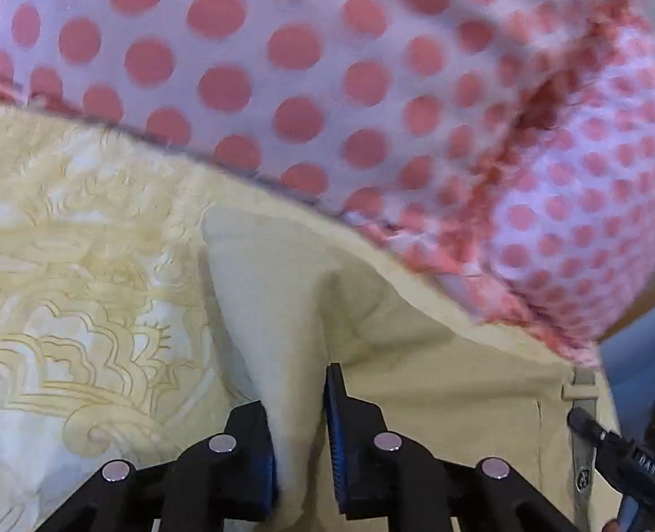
Operator: what is distance of the yellow patterned bedspread seen at (24, 315) to the camera
(in centimetres) Answer in JSON.
Robot: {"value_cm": 9.1}
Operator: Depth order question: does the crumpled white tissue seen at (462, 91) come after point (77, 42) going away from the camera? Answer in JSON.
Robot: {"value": null}
